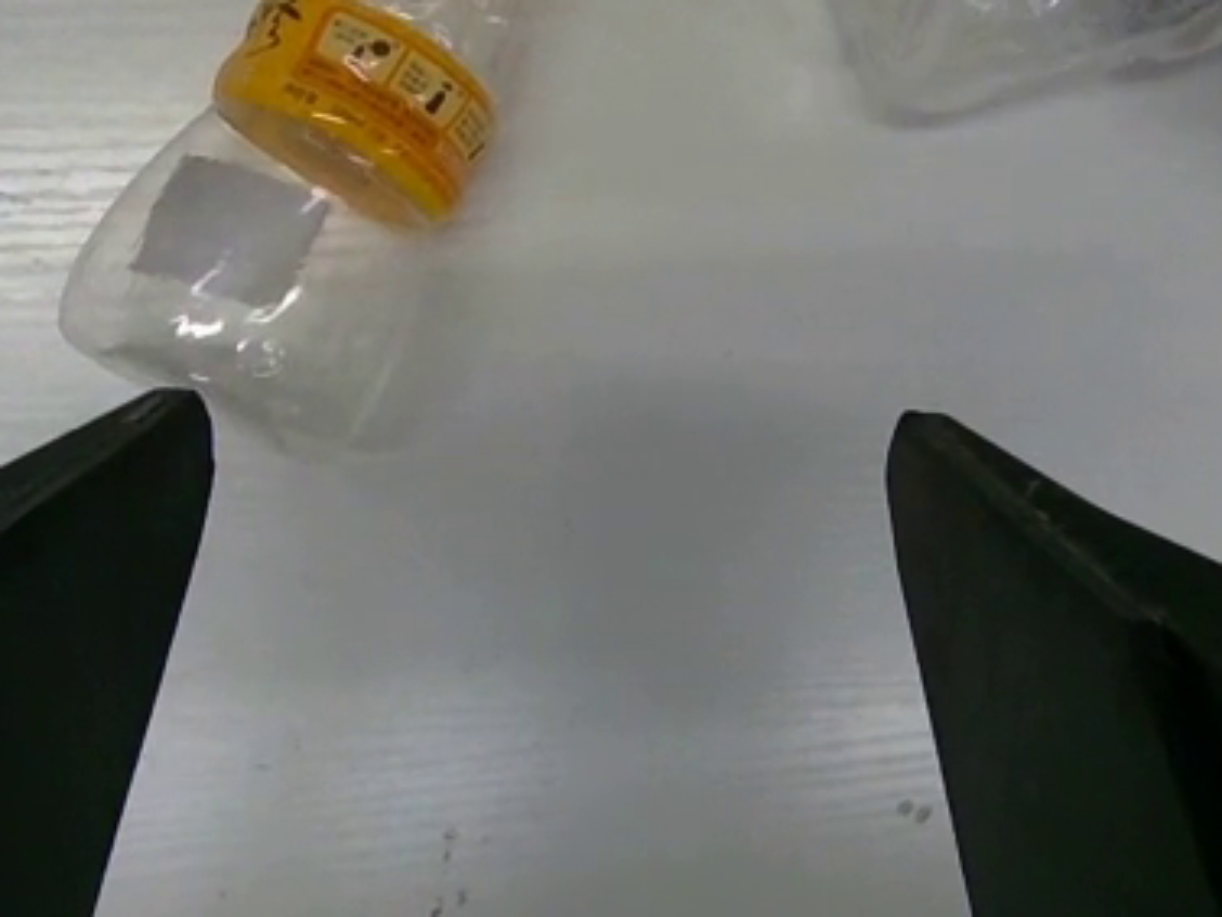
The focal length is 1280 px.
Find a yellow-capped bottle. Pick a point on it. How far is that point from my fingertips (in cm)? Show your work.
Where the fingertips would meet: at (542, 428), depth ≈ 14.9 cm
Yellow-capped bottle: at (251, 274), depth ≈ 29.2 cm
Ahead = object depth - fingertip depth = 29.2 - 14.9 = 14.3 cm
Right of the fingertips ≈ -7.2 cm
Down from the fingertips ≈ -1.9 cm
Straight-line distance = sqrt(ahead^2 + right^2 + down^2) = sqrt(14.3^2 + (-7.2)^2 + (-1.9)^2) = 16.1 cm
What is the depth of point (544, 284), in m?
0.306
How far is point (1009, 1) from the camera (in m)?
0.253
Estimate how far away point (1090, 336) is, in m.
0.329
